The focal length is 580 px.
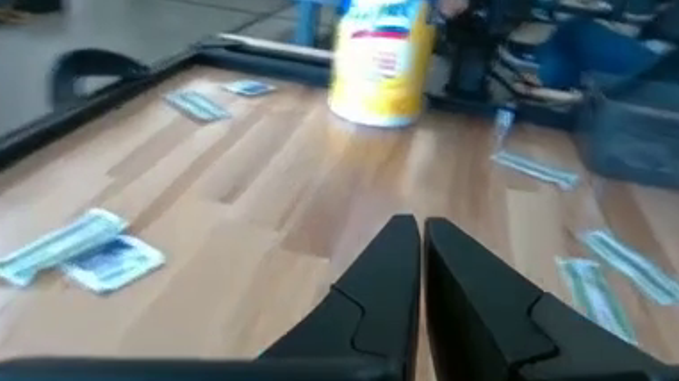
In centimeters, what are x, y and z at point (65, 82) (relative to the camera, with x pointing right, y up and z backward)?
(-29.7, 11.8, -63.8)

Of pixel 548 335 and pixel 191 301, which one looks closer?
pixel 548 335

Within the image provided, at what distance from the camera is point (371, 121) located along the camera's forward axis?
646mm

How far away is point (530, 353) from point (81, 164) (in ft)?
1.642

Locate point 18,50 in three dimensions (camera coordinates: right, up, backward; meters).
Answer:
(-1.751, 0.770, -3.206)

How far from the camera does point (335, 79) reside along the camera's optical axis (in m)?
0.662

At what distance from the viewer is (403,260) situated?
0.085 metres

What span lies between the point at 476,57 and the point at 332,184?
0.309 metres

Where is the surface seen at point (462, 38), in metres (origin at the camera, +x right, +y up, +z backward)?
(0.156, 0.193, -0.711)

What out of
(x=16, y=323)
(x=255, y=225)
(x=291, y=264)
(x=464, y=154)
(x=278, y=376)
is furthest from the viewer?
(x=464, y=154)

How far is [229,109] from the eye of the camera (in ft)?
2.127

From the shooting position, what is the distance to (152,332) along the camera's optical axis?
33.9 cm

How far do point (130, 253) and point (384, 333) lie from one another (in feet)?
1.198

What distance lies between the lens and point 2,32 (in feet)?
11.351

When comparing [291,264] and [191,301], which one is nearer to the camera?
[191,301]

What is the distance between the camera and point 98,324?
34.0cm

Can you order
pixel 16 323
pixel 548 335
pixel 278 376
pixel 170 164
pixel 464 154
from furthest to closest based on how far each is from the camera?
1. pixel 464 154
2. pixel 170 164
3. pixel 16 323
4. pixel 548 335
5. pixel 278 376

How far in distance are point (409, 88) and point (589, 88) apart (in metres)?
0.202

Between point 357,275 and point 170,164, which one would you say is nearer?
point 357,275

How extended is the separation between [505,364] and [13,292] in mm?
362

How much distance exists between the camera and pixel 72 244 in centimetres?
39.8

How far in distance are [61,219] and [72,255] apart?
4.9 cm

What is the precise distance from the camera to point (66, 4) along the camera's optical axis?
3.970 meters
